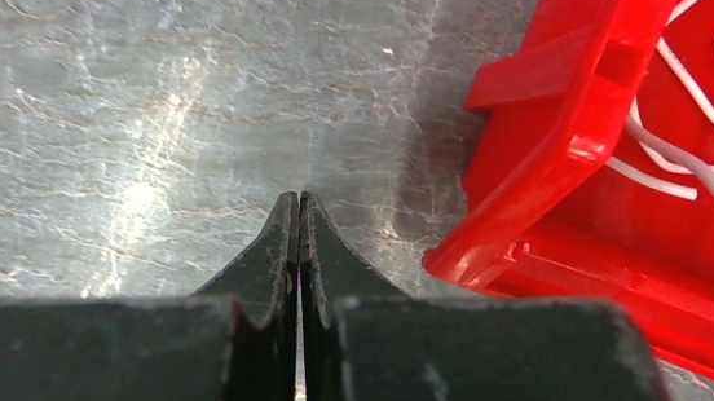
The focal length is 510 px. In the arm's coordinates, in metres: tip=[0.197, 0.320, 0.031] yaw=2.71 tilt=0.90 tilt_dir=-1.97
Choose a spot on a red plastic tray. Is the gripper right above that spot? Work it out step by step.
Red plastic tray: pixel (608, 16)
Spot straight below the gripper: (300, 203)
Offset right in the picture ≈ 0.058 m
Offset up in the picture ≈ 0.039 m
Picture right, in the arm's axes = (cos(yaw), sin(yaw)) = (cos(2.71), sin(2.71)) = (-0.908, 0.418)
Picture up, in the arm's axes = (-sin(yaw), cos(yaw)) = (-0.418, -0.908)
Move = offset right · picture right + offset up · picture up = 0.058 · (-0.908, 0.418) + 0.039 · (-0.418, -0.908) = (-0.069, -0.011) m
Target = tip + move = (0.197, 0.320) + (-0.069, -0.011) = (0.128, 0.309) m
Length of the move = √((-0.069)² + (-0.011)²) = 0.070 m
Lined up (within 0.02 m)? 0.070 ≥ 0.02, so no
